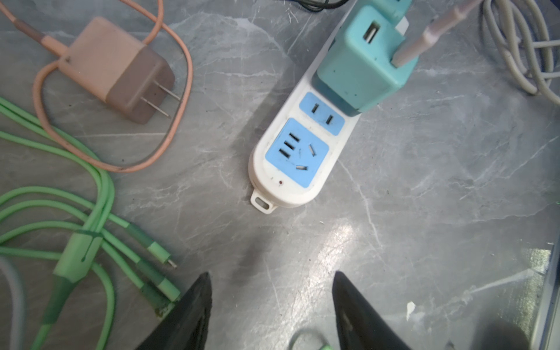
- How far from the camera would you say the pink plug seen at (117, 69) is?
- 116 millimeters
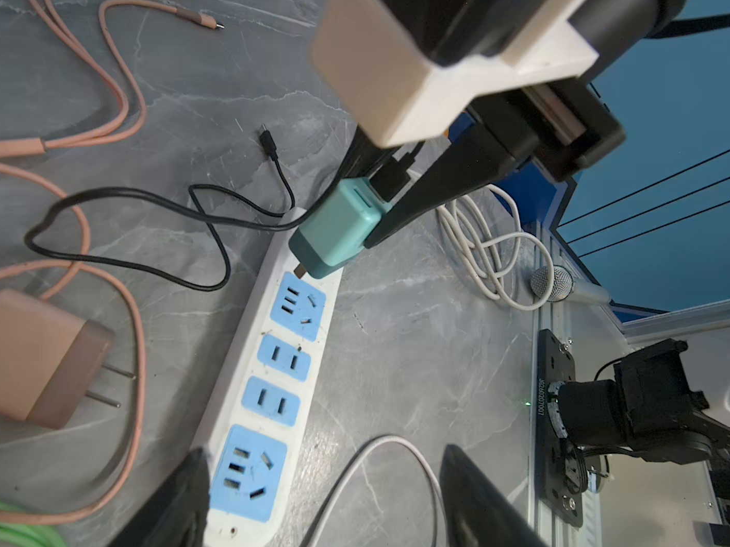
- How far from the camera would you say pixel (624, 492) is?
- 496 millimeters
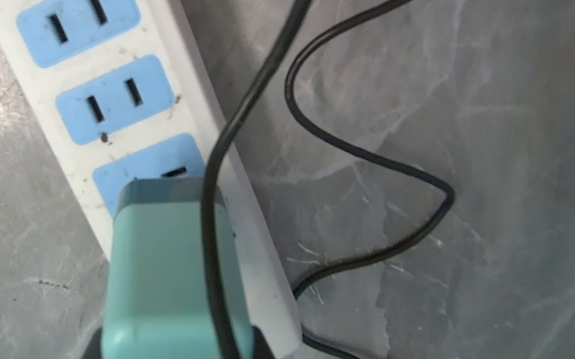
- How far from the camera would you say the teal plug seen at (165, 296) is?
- 73 millimeters
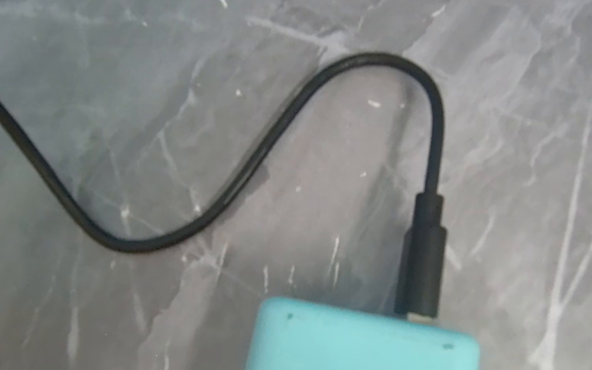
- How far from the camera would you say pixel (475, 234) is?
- 104 millimeters
